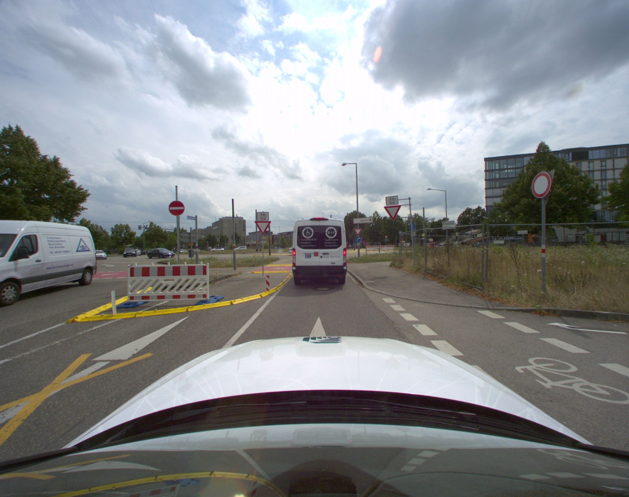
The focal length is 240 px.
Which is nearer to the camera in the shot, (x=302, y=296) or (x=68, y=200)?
(x=302, y=296)

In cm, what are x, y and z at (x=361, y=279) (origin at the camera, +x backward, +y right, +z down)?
(-957, 174, 131)

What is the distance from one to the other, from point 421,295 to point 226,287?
263 inches

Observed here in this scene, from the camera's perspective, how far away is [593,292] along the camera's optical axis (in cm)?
531

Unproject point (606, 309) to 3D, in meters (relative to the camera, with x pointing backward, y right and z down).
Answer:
(-4.72, 5.76, 1.23)

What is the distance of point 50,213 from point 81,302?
20.5m

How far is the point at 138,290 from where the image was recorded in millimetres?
8594

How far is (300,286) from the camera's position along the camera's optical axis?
332 inches

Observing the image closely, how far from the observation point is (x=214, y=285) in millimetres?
9006

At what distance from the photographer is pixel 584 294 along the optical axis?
16.7 ft

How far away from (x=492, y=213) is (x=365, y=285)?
74224 mm

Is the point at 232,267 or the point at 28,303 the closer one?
the point at 28,303

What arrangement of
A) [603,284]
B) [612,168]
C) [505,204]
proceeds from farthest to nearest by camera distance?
[612,168], [505,204], [603,284]

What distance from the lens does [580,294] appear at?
5205 millimetres

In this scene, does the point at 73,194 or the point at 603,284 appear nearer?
the point at 603,284

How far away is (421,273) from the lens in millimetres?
10045

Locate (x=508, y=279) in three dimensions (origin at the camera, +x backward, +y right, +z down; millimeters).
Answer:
(-6313, 5088, 865)

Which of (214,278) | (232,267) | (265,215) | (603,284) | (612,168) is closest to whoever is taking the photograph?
(603,284)

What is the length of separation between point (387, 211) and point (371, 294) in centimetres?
583

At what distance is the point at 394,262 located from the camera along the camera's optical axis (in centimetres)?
1451

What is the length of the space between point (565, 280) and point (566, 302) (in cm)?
95

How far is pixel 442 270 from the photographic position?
29.3 feet

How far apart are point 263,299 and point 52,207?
27618 millimetres
